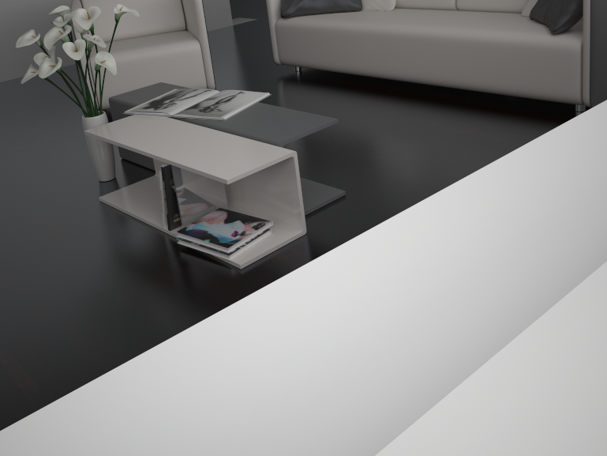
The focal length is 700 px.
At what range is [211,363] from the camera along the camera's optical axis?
1.38 ft

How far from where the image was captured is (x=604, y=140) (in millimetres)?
654

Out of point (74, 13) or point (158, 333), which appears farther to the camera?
point (74, 13)

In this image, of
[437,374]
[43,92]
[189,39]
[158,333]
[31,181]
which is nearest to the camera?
[437,374]

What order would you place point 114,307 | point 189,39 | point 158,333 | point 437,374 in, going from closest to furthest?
point 437,374 < point 158,333 < point 114,307 < point 189,39

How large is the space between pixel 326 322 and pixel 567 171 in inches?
11.3

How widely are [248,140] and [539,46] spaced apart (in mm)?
1581

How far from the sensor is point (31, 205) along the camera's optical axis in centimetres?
301

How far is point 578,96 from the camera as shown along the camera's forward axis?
3162mm

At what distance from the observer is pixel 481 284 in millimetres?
461

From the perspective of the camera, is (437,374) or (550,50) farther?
(550,50)

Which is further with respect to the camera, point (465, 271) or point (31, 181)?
point (31, 181)

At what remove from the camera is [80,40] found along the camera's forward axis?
2.66m

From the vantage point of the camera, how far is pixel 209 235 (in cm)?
244

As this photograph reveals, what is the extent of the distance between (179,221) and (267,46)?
3294mm

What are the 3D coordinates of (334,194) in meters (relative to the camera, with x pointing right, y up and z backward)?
(0.12, 0.13, -2.72)

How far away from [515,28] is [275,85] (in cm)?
160

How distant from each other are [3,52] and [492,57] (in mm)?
3906

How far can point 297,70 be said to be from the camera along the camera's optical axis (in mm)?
4652

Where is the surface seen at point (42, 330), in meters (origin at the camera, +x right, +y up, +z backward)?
(-0.77, -0.30, -2.13)

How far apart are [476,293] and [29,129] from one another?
13.4 feet

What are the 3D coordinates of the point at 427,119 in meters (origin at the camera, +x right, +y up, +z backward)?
(0.62, 0.54, -3.44)

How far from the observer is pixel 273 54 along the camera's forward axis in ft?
15.1
